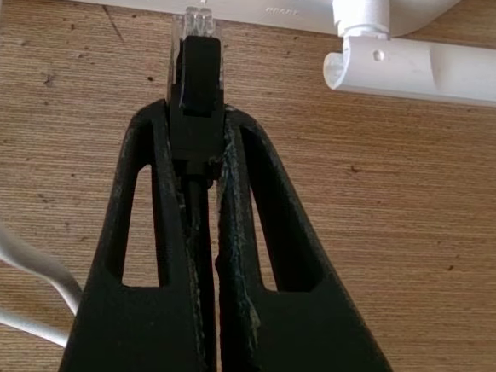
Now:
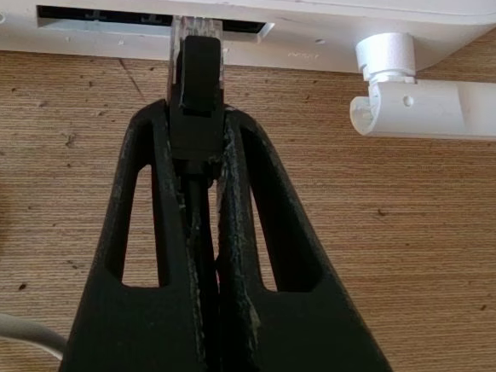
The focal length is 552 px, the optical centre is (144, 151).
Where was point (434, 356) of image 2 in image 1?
[396, 311]
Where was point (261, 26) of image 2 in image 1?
out of view
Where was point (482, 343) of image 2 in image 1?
[446, 302]
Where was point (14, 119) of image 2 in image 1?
out of view
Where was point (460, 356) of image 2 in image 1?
[423, 313]
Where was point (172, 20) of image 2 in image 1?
out of view
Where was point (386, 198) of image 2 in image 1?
[359, 155]
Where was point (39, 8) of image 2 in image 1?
out of view
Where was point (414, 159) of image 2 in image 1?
[391, 119]
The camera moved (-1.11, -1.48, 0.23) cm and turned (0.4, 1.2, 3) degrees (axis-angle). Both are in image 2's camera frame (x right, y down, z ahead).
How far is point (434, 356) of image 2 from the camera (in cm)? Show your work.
Same point in image 1: (396, 311)
Lens distortion: small
With the camera's turn undone = (396, 311) rotated by (-0.4, -1.2, -3) degrees = (391, 301)
Shift in y = 301 − 356 = -55 px
Pixels from centre = 301 − 151 = 150 px
Depth = (focal length × move down − pixels from centre × move ahead) / shift = (552 × (-1.48) − 150 × 0.23) / (-55) = (-816.96 − 34.5) / (-55) = -851.46 / (-55) = 15.5 cm
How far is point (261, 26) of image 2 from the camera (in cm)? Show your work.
Same point in image 1: out of view, so can't triangulate
Depth by eye ≈ 14.7 cm
